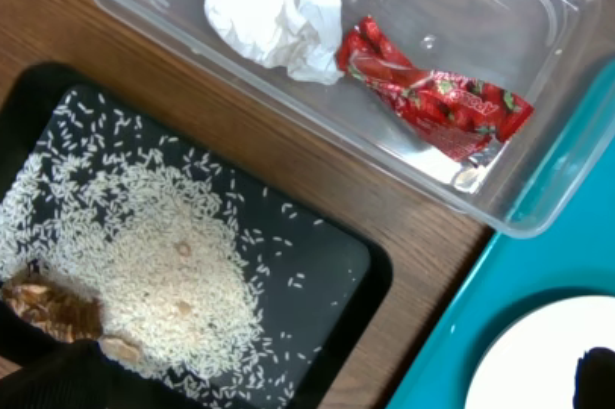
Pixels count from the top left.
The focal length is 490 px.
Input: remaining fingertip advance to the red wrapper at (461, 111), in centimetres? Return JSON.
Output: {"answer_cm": 22.9}
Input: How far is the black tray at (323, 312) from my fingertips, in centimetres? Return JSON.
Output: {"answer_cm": 27.6}
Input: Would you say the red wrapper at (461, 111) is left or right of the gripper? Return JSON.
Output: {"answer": "right"}
